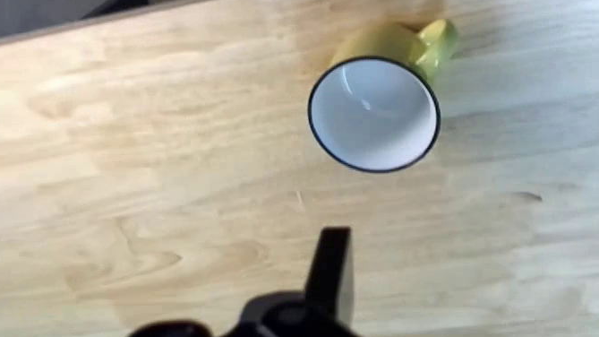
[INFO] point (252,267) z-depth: 0.70 m
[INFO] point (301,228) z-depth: 0.66 m
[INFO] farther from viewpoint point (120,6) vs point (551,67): point (120,6)
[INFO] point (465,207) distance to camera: 0.60 m
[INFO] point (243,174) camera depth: 0.64 m
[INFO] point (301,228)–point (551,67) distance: 0.29 m
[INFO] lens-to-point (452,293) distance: 0.66 m
